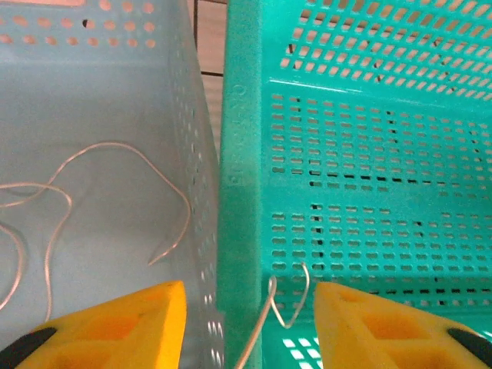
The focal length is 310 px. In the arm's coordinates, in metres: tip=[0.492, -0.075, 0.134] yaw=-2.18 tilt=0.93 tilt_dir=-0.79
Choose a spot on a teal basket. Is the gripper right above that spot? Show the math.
Teal basket: pixel (241, 154)
Going straight down, the gripper lands at: (237, 301)
Error right in the picture ≈ -0.001 m
Error up in the picture ≈ 0.059 m
Picture right, in the arm's axes = (cos(yaw), sin(yaw)) = (cos(-2.18), sin(-2.18)) = (-0.572, -0.820)
Picture up, in the arm's axes = (-sin(yaw), cos(yaw)) = (0.820, -0.572)
Move = error right × picture right + error up × picture up = -0.001 × (-0.572, -0.820) + 0.059 × (0.820, -0.572) = (0.049, -0.033) m
New position = tip + move = (0.492, -0.075) + (0.049, -0.033) = (0.541, -0.108) m
Distance to move = √(0.049² + (-0.033)²) = 0.059 m
Lined up (within 0.02 m)? 0.059 ≥ 0.02, so no
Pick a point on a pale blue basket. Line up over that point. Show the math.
Pale blue basket: pixel (100, 92)
Going straight down, the gripper lands at: (237, 301)
Error right in the picture ≈ -0.096 m
Error up in the picture ≈ 0.164 m
Picture right, in the arm's axes = (cos(yaw), sin(yaw)) = (cos(-2.18), sin(-2.18)) = (-0.572, -0.820)
Picture up, in the arm's axes = (-sin(yaw), cos(yaw)) = (0.820, -0.572)
Move = error right × picture right + error up × picture up = -0.096 × (-0.572, -0.820) + 0.164 × (0.820, -0.572) = (0.189, -0.015) m
New position = tip + move = (0.492, -0.075) + (0.189, -0.015) = (0.681, -0.090) m
Distance to move = √(0.189² + (-0.015)²) = 0.190 m
Lined up to begin with (within 0.02 m)? 0.190 ≥ 0.02, so no
